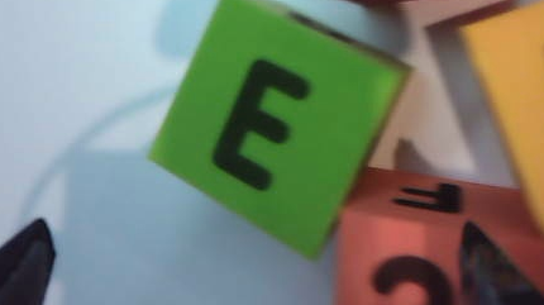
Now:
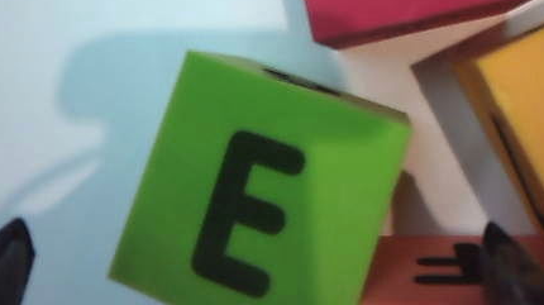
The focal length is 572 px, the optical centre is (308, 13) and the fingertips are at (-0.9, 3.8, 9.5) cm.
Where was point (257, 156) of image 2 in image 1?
[271, 81]
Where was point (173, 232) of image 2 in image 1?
[200, 131]
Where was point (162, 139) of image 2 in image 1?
[198, 58]
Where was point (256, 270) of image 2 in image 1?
[261, 169]
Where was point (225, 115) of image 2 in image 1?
[249, 45]
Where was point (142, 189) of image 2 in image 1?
[179, 94]
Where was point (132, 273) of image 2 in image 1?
[165, 158]
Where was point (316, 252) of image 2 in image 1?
[311, 162]
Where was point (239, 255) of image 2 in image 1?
[249, 155]
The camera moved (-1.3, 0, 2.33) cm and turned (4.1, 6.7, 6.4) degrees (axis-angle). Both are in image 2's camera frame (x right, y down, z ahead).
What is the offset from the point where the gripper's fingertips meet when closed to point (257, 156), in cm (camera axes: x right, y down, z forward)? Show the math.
In image 1: (271, 81)
Lens distortion: small
Corrected for the turn = (271, 81) rotated by (-4.1, -6.7, -6.4) degrees = (213, 132)
Shift in x = 213 − 257 = -44 px
Pixels from centre = 213 − 308 = -95 px
Depth = (focal length × move right − pixels from centre × move ahead) ÷ shift = (572 × (-1.3) − (-95) × 2.33) ÷ (-44) = (-743.6 − (-221.35)) ÷ (-44) = -522.25 ÷ (-44) = 11.9 cm
Right of the camera = (x − centre x) × depth ÷ focal length = (257 − 308) × 11.9 ÷ 572 = -1.1 cm
Down from the camera = (y − centre y) × depth ÷ focal length = (156 − 13) × 11.9 ÷ 572 = 3.0 cm
Offset = (right, down, depth) − fingertips = (-1.1, 3.0, 11.9) − (-0.9, 3.8, 9.5) = (-0.2, -0.8, 2.4) cm
Between the fingers? no
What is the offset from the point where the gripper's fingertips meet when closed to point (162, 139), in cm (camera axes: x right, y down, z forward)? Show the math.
In image 1: (198, 58)
Lens distortion: small
Corrected for the turn = (198, 58) rotated by (-4.1, -6.7, -6.4) degrees = (134, 118)
Shift in x = 134 − 162 = -28 px
Pixels from centre = 134 − 308 = -174 px
Depth = (focal length × move right − pixels from centre × move ahead) ÷ shift = (572 × (-1.3) − (-174) × 2.33) ÷ (-28) = (-743.6 − (-405.42)) ÷ (-28) = -338.18 ÷ (-28) = 12.1 cm
Right of the camera = (x − centre x) × depth ÷ focal length = (162 − 308) × 12.1 ÷ 572 = -3.1 cm
Down from the camera = (y − centre y) × depth ÷ focal length = (139 − 13) × 12.1 ÷ 572 = 2.7 cm
Offset = (right, down, depth) − fingertips = (-3.1, 2.7, 12.1) − (-0.9, 3.8, 9.5) = (-2.2, -1.1, 2.6) cm
Between the fingers? no
